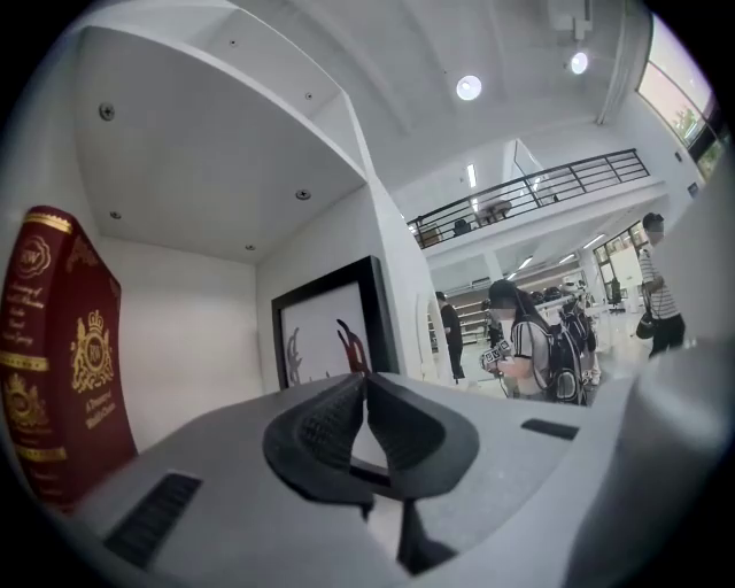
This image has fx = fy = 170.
Query: What depth does the camera see point (222,356) at (centimetres)?
Result: 19.7 cm
Query: Compare the depth of point (403,163) and point (211,236); which is closer to the camera?
Result: Point (211,236)
Query: Give the depth of point (236,208) relative to the camera. Use centimetres.
Result: 14.5 cm
Query: Tell me how far into the scene point (371,132) sits, measured from the camera. Use centimetres.
Result: 281.4 cm
Query: Give me the range from the camera to point (450,232). Use centimetres.
Result: 364.3 cm
Query: What's the camera depth reading for point (285,152) (centimetres)?
Result: 10.6 cm
Query: Estimate how far point (285,152) lies from point (371,132) in the physical scene. Use centimetres.
Result: 413.5 cm
